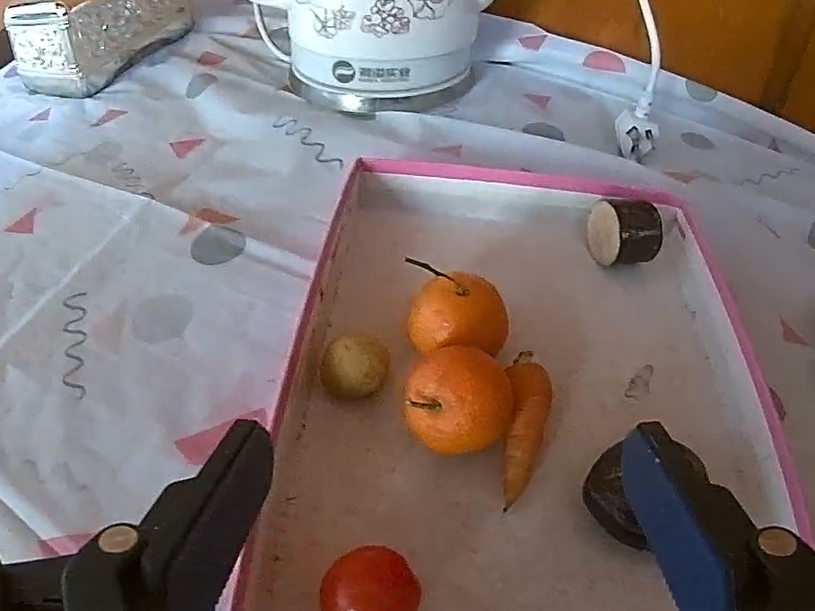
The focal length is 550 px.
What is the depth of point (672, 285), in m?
0.276
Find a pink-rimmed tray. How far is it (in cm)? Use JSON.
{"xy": [660, 332], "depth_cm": 25.2}
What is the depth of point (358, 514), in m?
0.176
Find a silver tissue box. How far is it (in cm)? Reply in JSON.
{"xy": [101, 23], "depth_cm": 37.7}
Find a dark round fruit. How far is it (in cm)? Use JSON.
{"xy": [606, 492], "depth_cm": 17.0}
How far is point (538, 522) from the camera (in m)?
0.179
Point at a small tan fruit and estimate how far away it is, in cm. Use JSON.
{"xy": [354, 365], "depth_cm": 19.9}
